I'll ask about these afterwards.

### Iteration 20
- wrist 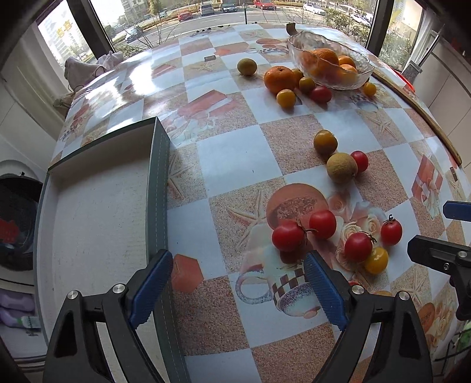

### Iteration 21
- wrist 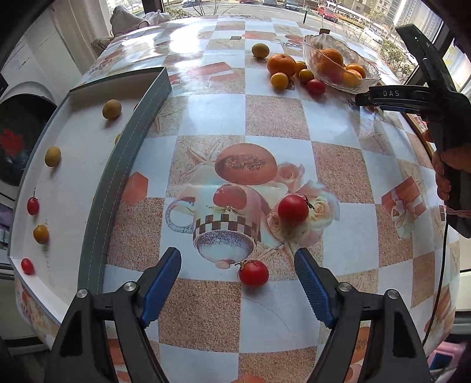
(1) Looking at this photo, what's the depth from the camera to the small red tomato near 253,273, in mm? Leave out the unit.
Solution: 113
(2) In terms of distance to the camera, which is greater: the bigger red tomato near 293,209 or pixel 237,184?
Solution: pixel 237,184
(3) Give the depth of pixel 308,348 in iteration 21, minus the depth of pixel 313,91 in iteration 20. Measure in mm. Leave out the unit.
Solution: -66
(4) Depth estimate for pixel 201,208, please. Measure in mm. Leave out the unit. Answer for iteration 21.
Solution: 142
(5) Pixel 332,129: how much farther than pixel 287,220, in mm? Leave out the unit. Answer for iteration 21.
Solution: 45
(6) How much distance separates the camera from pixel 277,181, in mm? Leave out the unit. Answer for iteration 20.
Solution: 150
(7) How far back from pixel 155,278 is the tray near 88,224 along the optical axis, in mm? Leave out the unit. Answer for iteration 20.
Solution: 67
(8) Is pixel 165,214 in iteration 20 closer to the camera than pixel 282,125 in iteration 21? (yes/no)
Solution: yes
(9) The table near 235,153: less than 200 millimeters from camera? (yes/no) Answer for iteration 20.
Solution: yes
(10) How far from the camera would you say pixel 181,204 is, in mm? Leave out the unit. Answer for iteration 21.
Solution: 143
